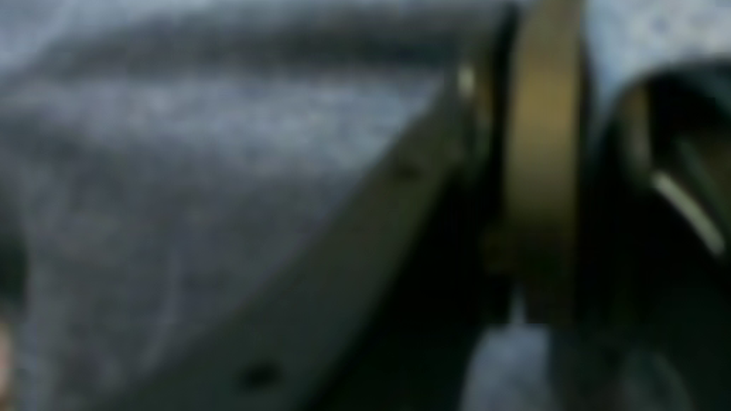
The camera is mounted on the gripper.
Input: Which one is more in the foreground, the point at column 137, row 304 or the point at column 457, row 144? Use a full sentence.
Output: Weighing the point at column 137, row 304 against the point at column 457, row 144 for camera distance, the nearer is the point at column 457, row 144.
Input: Along the viewing direction, how far away is the point at column 195, row 199 (cm)? Use a full sentence.
Output: The point at column 195, row 199 has a depth from the camera of 16.2 cm.
Input: is the point at column 441, row 204 nearer to camera compared to the point at column 217, row 102
Output: Yes.
Input: Of the point at column 130, row 124 and the point at column 562, row 119, which sits deeper in the scene? Use a full sentence.
Output: Ranking the point at column 130, row 124 and the point at column 562, row 119 by depth, the farther comes out as the point at column 130, row 124.
